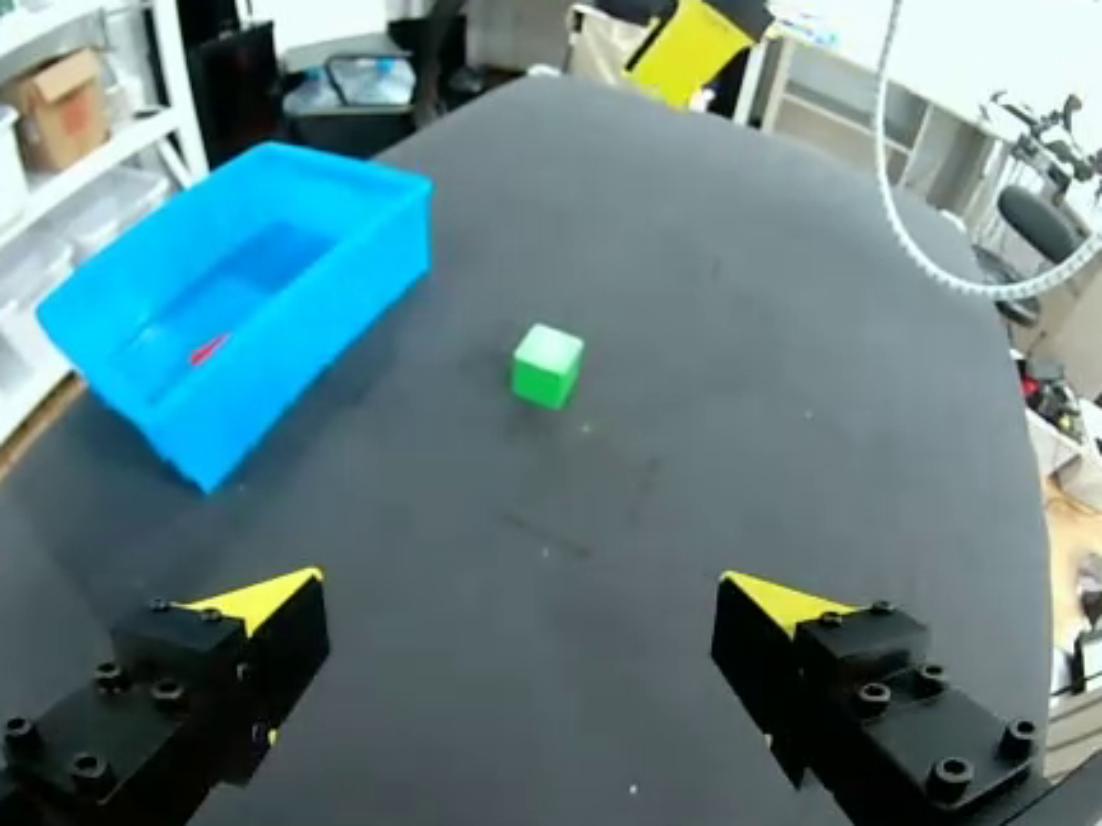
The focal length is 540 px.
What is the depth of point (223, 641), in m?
0.063
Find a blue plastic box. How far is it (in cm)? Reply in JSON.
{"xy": [200, 325], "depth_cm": 32.3}
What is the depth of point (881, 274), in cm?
44.0
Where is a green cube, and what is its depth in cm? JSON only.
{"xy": [552, 355], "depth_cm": 28.8}
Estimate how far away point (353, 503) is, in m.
0.252
